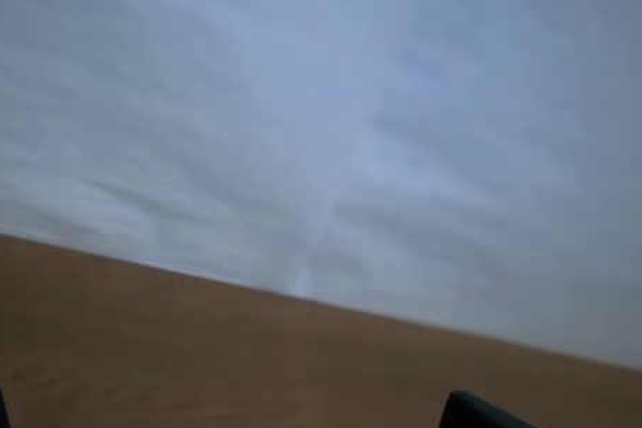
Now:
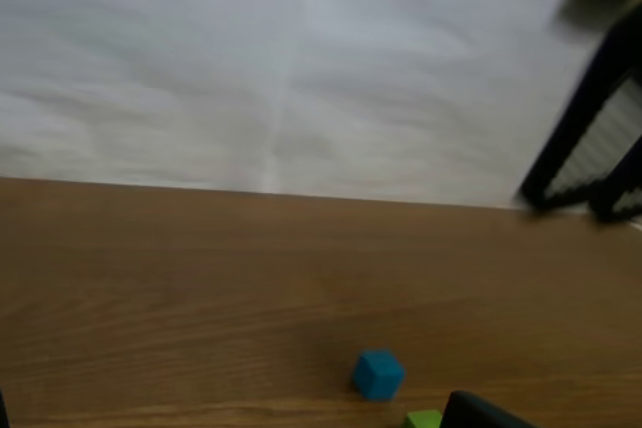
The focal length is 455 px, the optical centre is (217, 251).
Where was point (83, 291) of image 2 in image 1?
[122, 380]
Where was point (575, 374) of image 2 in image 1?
out of view
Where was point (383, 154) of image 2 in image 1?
[410, 280]
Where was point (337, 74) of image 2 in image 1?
[376, 209]
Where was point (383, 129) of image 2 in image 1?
[413, 259]
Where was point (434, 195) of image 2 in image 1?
[454, 322]
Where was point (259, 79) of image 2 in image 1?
[306, 203]
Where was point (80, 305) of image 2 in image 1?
[118, 394]
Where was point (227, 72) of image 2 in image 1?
[278, 193]
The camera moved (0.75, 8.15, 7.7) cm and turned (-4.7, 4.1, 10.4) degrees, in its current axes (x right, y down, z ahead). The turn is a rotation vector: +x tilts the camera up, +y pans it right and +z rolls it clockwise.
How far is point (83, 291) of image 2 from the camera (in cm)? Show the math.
Match in image 1: (122, 380)
Lens distortion: small
Corrected for the turn = (122, 380) rotated by (4.7, -4.1, -10.4) degrees = (112, 360)
Shift in y = 360 − 291 = 69 px
Pixels from centre = 360 − 251 = 109 px
Depth = (focal length × move down − pixels from centre × move ahead) / shift = (455 × 8.15 − 109 × 7.7) / 69 = (3708.25 − 839.3) / 69 = 2868.95 / 69 = 41.6 cm
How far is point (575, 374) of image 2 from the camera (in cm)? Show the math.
Match in image 1: out of view, so can't triangulate
Depth by eye ≈ 42.4 cm
